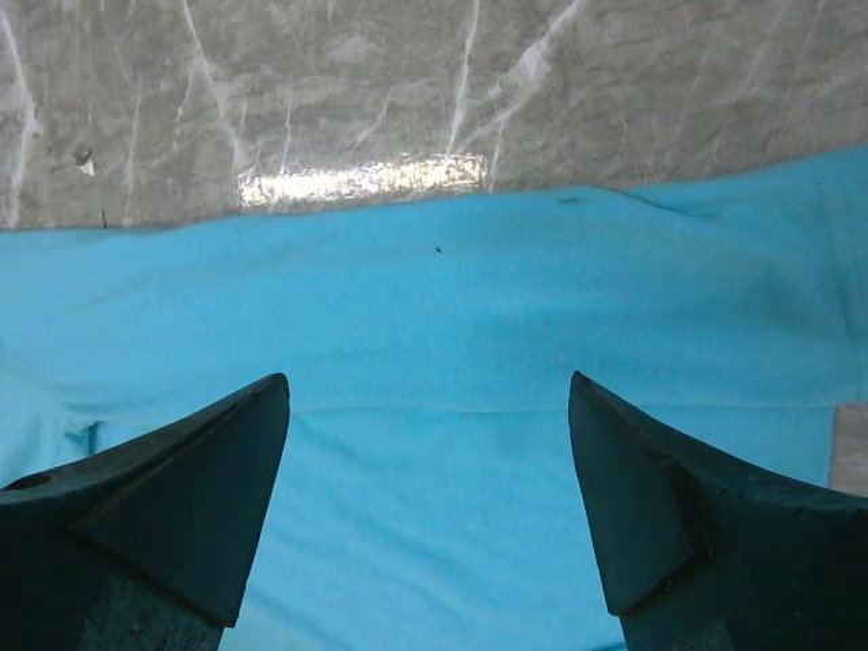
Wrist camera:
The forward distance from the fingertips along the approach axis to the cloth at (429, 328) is 7.3 centimetres.
